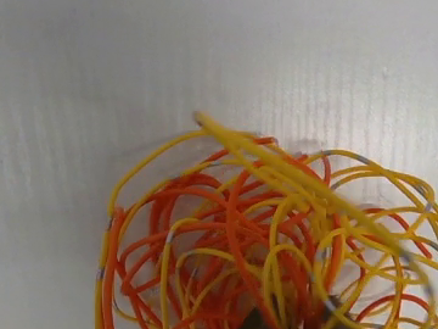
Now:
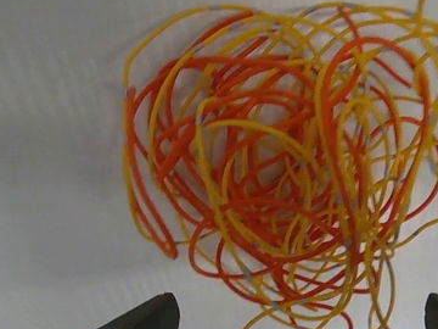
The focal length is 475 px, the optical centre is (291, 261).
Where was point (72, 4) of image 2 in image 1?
[71, 119]
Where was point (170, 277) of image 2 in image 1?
out of view
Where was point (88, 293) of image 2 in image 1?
out of view
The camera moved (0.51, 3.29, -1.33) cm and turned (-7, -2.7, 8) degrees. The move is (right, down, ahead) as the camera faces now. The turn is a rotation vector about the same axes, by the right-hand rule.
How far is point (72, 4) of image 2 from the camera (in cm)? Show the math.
Same point in image 1: (71, 119)
Lens distortion: too large to triangulate
Depth ≈ 15.0 cm
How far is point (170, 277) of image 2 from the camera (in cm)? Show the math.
Same point in image 1: out of view, so can't triangulate
Depth ≈ 19.1 cm
